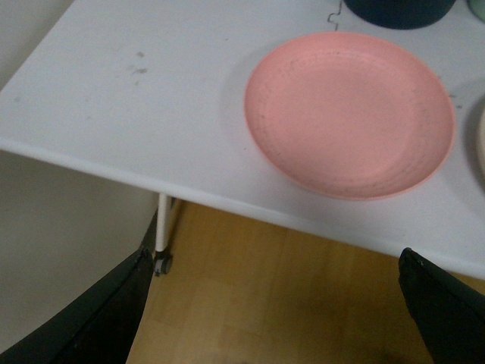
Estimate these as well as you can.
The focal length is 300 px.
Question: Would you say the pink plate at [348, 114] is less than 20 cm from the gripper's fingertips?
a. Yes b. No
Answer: b

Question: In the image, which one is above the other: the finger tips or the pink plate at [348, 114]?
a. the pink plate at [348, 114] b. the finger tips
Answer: a

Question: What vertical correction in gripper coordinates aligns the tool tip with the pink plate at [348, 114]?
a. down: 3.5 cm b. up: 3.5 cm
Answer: a

